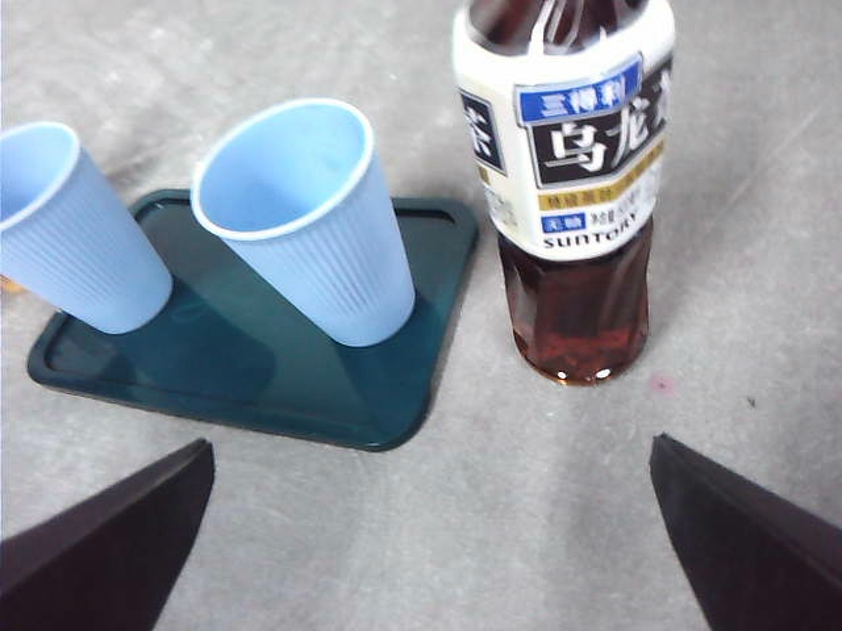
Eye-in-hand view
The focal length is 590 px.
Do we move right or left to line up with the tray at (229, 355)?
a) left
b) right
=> a)
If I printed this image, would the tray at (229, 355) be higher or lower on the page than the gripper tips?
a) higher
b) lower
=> a)
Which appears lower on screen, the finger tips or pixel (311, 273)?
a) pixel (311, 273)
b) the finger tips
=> b)
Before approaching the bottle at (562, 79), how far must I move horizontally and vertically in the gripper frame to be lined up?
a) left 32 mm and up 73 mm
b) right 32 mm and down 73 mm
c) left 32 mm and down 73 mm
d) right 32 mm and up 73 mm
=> d)
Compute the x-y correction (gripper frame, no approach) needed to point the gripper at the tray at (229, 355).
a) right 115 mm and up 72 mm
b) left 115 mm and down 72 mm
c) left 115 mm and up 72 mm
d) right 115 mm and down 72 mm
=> b)
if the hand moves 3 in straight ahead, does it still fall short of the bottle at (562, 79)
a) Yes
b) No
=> b)
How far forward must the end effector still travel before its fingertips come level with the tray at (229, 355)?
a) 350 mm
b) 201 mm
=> b)
